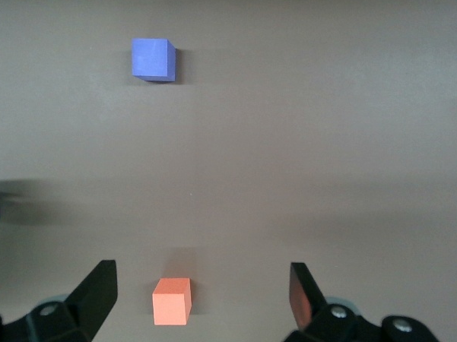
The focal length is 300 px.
Is a right pan the correct fix for the blue block located at x=153, y=53 being off-centre?
no
Cropping slivers off the image's lower edge, which object is lost sooner, the orange block located at x=172, y=294 or the blue block located at x=153, y=53?
the orange block
If this picture were rotated 90 degrees counterclockwise, which of the orange block located at x=172, y=294 or the blue block located at x=153, y=53 would be further left?
the blue block
Between the blue block located at x=153, y=53 and the image centre, which has the smaller pixel x-coordinate, the centre or the object?
the object
